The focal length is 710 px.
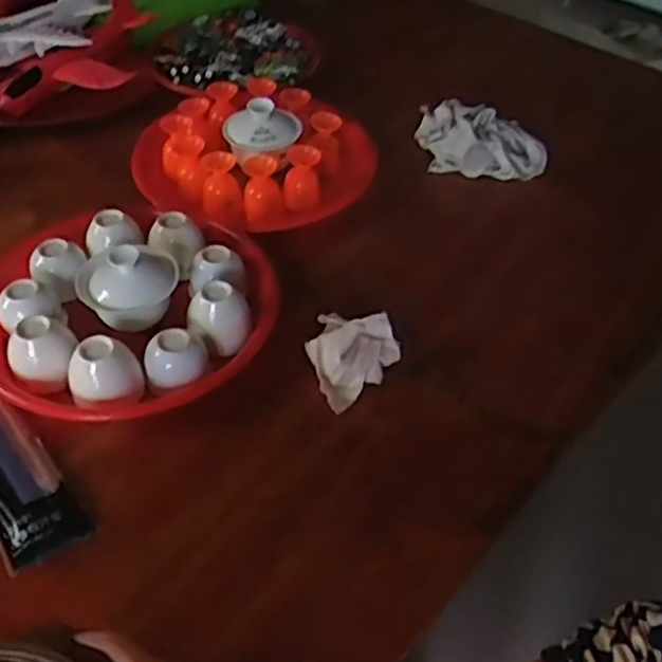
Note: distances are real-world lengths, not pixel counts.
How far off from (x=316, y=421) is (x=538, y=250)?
1.649ft

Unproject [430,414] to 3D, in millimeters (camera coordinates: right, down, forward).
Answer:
(82, 68, 581)

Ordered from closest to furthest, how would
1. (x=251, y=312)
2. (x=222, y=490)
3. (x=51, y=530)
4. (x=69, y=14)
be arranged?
1. (x=51, y=530)
2. (x=222, y=490)
3. (x=251, y=312)
4. (x=69, y=14)

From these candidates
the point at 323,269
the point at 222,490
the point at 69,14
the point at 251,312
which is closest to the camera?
the point at 222,490

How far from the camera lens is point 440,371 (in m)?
0.595

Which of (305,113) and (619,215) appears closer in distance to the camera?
(305,113)

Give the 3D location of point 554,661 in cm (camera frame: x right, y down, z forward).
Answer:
(11.6, 17.2, 36.8)

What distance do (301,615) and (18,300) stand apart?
342 millimetres

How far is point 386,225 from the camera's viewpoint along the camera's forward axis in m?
0.738

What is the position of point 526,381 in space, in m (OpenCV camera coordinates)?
(0.166, 0.043, 0.604)

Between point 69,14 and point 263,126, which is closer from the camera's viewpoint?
point 263,126

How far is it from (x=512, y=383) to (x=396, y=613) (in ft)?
0.724

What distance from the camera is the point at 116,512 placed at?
49.9 cm

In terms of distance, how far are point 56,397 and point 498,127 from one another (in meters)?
0.545

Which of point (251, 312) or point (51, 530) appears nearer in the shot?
point (51, 530)

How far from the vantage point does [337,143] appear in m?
0.779

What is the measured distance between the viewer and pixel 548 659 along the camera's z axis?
371 mm

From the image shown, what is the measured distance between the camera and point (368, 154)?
0.800 m

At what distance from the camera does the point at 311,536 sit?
511mm

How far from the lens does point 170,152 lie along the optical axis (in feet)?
2.374

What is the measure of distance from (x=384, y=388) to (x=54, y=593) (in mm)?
282

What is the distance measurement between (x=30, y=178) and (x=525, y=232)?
0.579 m

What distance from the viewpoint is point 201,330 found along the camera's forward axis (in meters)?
0.585
